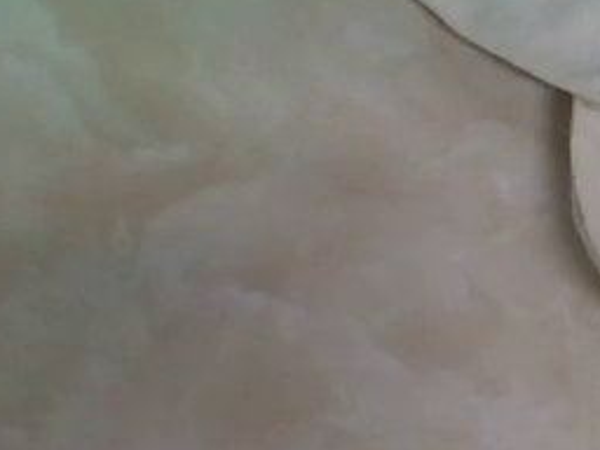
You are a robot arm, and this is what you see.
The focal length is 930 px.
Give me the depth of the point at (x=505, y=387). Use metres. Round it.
Estimated at 0.22 m.

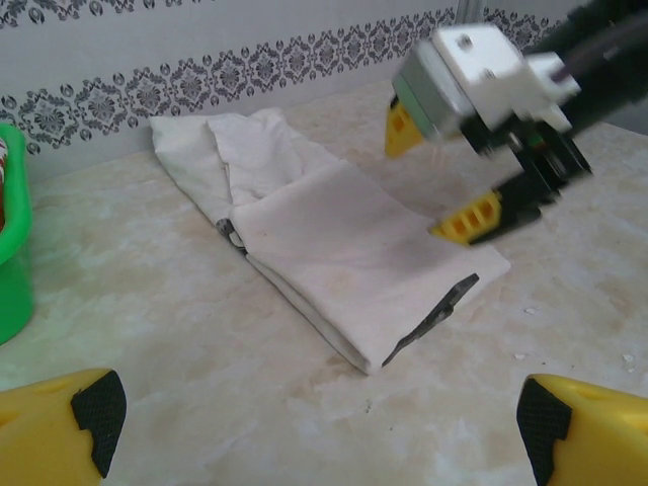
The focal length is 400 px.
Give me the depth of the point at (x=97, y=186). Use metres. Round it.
Estimated at 0.48 m.

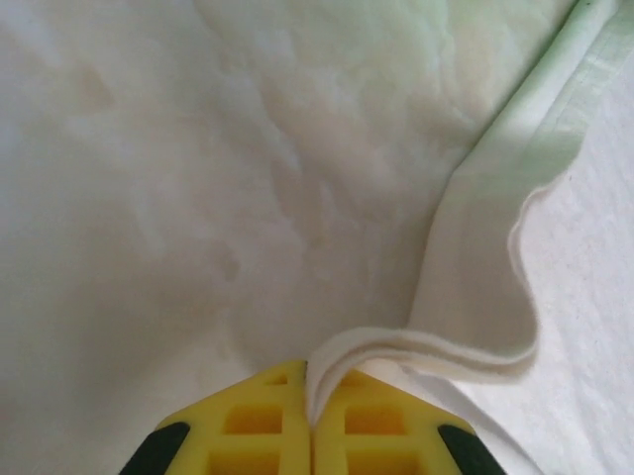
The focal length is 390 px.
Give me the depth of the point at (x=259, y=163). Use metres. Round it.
Estimated at 0.12 m.

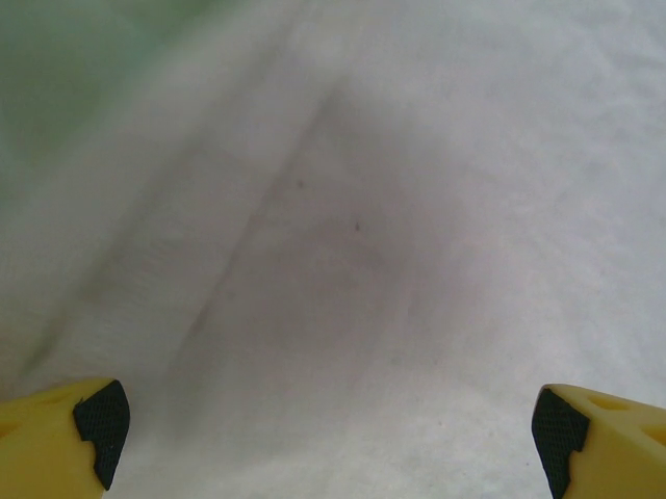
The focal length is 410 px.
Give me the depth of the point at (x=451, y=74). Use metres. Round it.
Estimated at 0.16 m.

